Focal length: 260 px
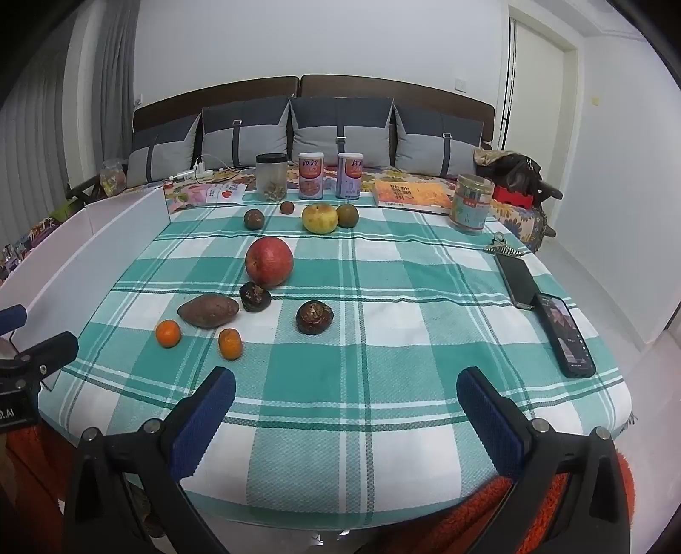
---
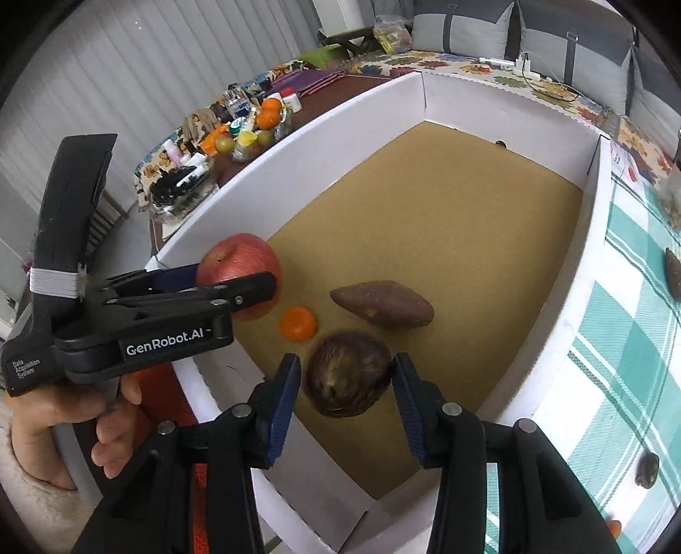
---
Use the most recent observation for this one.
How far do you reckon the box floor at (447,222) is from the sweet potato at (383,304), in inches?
5.2
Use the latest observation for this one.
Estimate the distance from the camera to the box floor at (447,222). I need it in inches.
10.4
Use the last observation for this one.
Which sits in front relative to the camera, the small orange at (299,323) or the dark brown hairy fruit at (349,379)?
dark brown hairy fruit
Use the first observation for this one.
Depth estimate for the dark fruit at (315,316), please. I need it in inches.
11.3
